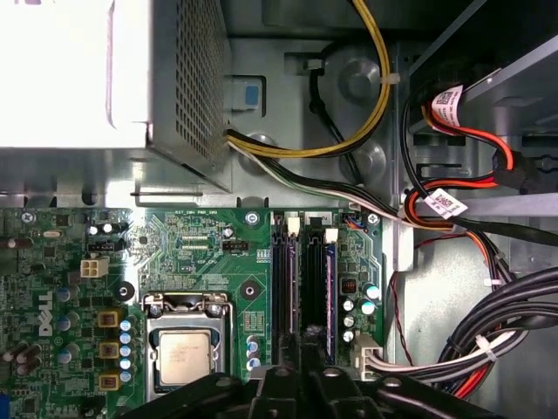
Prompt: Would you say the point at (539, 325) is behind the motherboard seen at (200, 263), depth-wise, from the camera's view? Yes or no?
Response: No

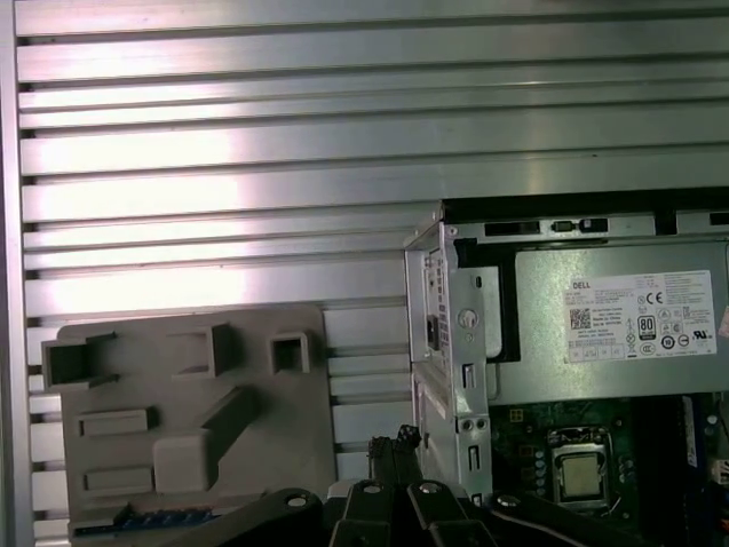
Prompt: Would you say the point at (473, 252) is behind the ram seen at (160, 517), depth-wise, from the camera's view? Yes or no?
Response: No

